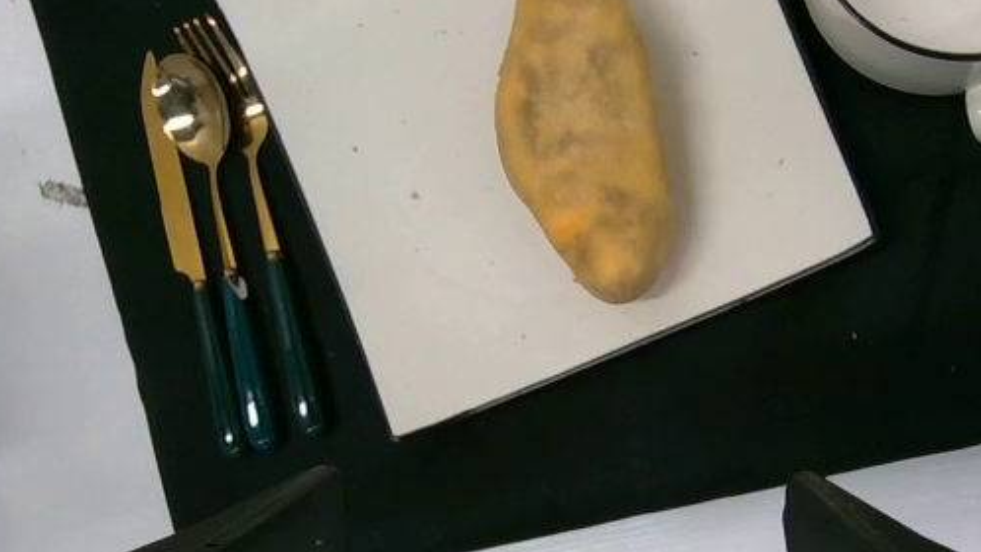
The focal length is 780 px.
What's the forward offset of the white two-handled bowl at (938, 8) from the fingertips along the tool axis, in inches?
8.1 inches
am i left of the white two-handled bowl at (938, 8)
yes
